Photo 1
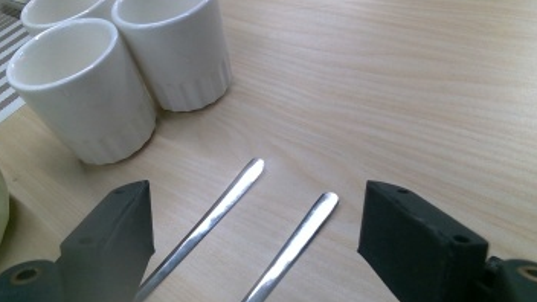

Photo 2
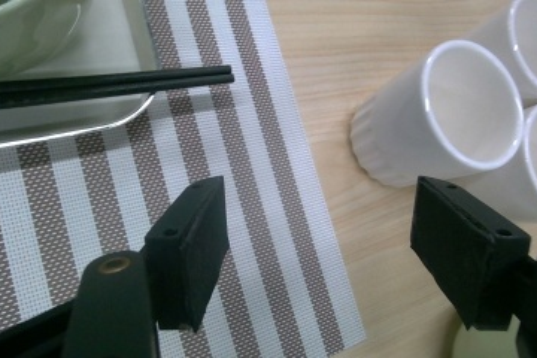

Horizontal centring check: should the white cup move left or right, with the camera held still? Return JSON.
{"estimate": "left"}
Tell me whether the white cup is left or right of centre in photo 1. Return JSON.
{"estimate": "left"}
